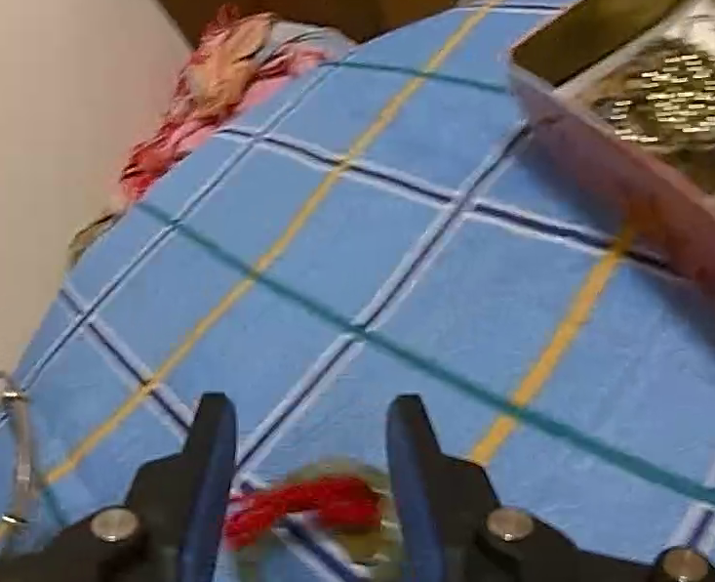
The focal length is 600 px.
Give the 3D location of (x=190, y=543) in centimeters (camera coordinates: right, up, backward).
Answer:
(-2.2, -3.5, -7.5)

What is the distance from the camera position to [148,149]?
1.263m

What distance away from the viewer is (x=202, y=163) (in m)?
0.384

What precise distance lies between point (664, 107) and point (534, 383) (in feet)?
0.462

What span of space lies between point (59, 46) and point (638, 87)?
48.22 inches

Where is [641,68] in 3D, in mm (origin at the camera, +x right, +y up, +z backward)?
(141, 105, -254)

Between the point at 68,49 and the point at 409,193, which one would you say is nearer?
the point at 409,193

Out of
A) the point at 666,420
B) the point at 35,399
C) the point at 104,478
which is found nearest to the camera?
the point at 666,420

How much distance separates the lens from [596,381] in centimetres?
19.4

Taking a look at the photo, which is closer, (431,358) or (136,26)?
(431,358)

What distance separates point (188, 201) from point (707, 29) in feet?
1.054

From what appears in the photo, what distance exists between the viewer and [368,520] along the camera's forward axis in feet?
0.638

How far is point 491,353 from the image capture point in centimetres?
22.0

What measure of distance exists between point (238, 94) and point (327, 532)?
1.080 meters

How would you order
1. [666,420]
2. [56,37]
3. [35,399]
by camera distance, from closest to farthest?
[666,420], [35,399], [56,37]

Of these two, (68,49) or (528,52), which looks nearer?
(528,52)

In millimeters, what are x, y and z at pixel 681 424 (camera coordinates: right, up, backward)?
(105, -43, -170)

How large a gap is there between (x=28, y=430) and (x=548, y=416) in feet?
0.877

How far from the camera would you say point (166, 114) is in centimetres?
136.7

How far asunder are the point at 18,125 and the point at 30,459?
101.8cm

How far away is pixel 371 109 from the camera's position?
34.2cm

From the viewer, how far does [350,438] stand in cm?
22.2

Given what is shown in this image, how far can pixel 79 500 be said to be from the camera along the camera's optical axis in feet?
0.811
